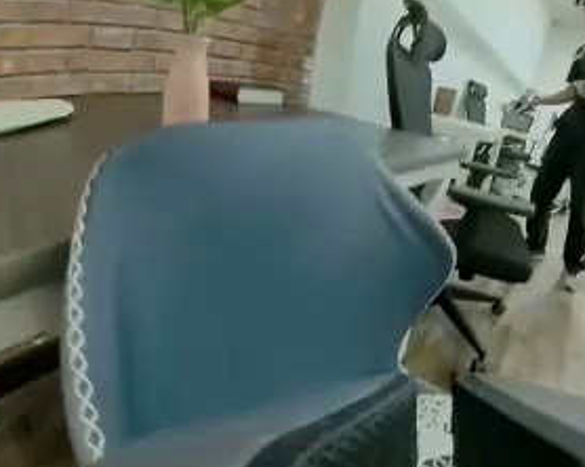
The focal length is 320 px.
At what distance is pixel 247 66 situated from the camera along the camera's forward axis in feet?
4.02

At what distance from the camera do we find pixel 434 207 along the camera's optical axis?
76.2 cm

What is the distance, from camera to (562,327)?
1.13m

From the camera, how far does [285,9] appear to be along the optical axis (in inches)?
47.35

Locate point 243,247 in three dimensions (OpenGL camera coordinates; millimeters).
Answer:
(-48, -13, -326)

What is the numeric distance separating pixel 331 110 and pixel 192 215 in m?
1.24

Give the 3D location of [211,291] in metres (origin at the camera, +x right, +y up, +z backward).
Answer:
(-0.077, -0.053, -0.316)

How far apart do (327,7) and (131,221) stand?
142.2 cm

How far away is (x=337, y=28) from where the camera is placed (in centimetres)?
125.8

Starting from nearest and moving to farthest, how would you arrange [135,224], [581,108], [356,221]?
[135,224], [356,221], [581,108]

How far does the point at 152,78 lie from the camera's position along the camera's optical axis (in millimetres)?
1057

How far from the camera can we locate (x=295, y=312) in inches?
14.45

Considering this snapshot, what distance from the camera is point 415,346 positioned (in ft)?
3.52

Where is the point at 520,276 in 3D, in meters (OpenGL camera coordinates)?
(0.661, -0.144, -0.774)

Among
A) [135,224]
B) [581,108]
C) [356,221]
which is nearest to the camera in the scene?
[135,224]

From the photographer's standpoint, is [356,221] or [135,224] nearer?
[135,224]

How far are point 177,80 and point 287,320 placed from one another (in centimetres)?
31.0

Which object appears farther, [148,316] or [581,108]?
[581,108]

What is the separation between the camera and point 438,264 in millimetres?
417

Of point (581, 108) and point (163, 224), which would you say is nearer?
point (163, 224)

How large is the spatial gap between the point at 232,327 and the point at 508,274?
32.48 inches

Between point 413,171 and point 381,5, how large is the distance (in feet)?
3.73

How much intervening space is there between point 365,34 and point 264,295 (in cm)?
133.5
